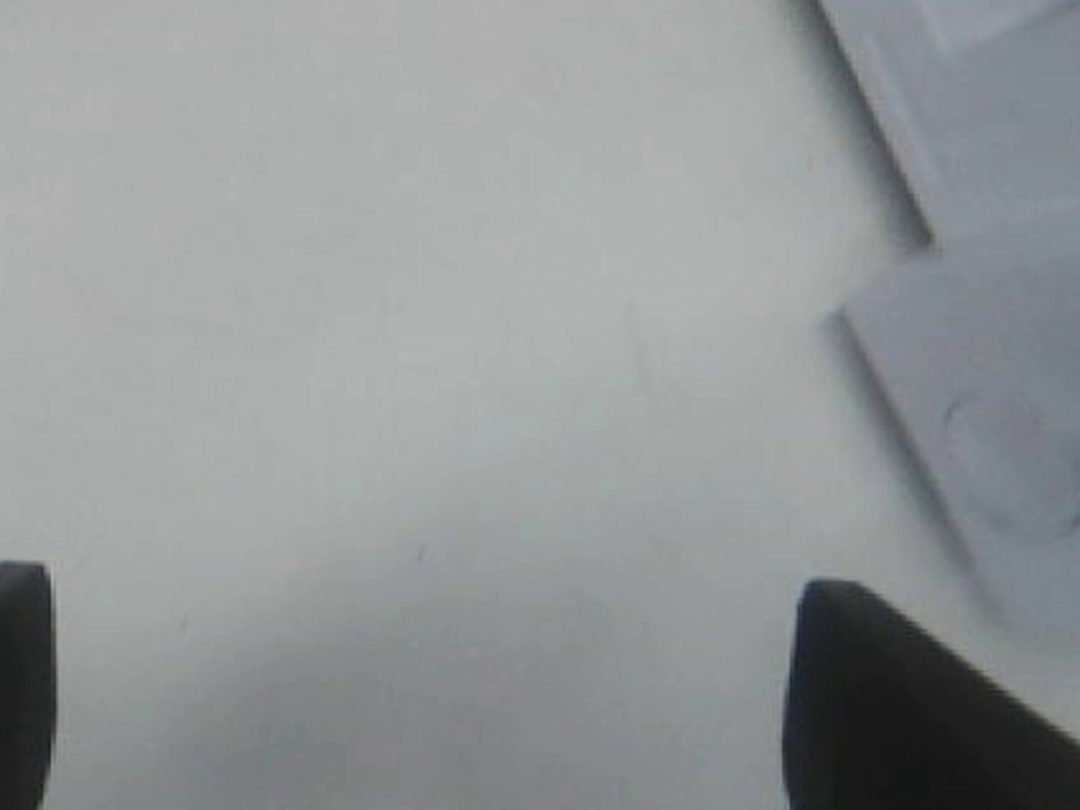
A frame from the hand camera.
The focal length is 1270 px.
**Question:** To grasp the round button seen at x=1030, y=490, what opening width is needed? Use a full sentence.
**Answer:** The real width of the round button seen at x=1030, y=490 is roughly 0.036 m.

